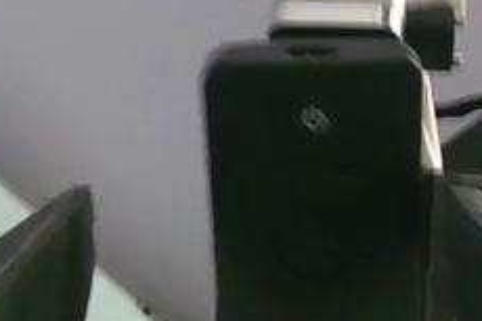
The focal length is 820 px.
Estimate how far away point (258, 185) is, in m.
0.148
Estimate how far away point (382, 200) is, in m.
0.148
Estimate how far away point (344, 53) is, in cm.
14.4
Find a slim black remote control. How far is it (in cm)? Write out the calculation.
Pixel: (321, 202)
Edges: (216, 315), (422, 306)
Size in pixels = √((422 − 216)² + (315 − 306)²) = 206 px
Actual size ≈ 3.9 cm
Distance from the camera = focal length × actual size / size in pixels = 820 × 3.9 / 206 = 15.5 cm
